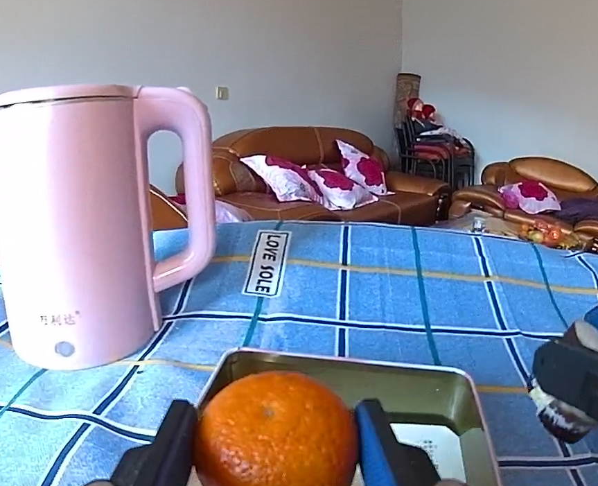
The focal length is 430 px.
What's the depth of point <339, 64> in this frame?
3.57 m
Compare the depth of point <116, 177> and point <393, 74>; which is closer to the camera?
point <116, 177>
How much distance separates the camera from point <43, 42>?
1.72 m
Give an estimate of the distance between point <79, 331> and point <291, 167>.
2.23 m
Give me the range from the camera to point <79, 331>.
0.28 m
From where this photo was taken, how far away is point <547, 159>?
3.43 m
